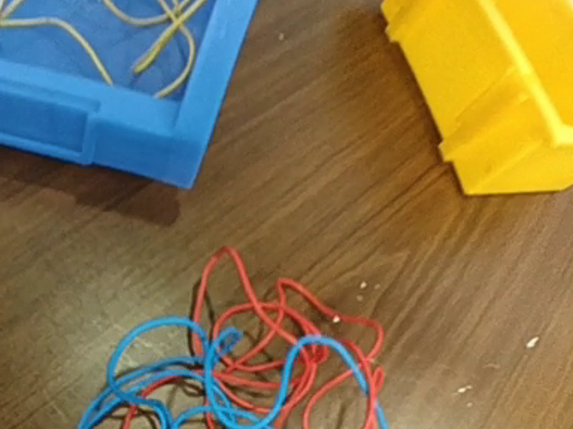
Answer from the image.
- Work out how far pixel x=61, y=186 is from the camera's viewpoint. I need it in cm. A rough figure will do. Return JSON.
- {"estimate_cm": 20}
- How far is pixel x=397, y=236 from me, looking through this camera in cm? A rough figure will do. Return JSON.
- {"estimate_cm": 25}
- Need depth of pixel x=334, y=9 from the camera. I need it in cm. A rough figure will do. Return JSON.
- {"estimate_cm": 31}
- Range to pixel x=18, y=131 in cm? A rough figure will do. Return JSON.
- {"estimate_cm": 17}
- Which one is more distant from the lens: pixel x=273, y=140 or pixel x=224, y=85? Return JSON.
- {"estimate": "pixel x=273, y=140"}
